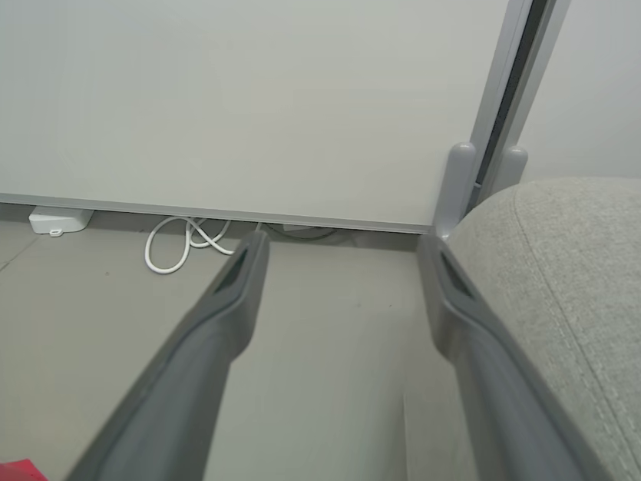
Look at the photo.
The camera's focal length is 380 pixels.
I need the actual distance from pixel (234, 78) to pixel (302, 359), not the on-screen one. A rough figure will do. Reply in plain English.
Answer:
Roughly 16 inches.
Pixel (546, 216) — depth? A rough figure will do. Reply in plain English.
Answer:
About 9 inches.
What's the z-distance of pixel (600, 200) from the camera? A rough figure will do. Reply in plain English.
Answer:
It's 9 inches away.
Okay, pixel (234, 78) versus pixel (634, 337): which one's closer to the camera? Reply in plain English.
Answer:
Pixel (634, 337) is nearer the lens.
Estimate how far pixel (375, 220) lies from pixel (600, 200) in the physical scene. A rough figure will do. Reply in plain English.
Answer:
Somewhere around 17 inches.
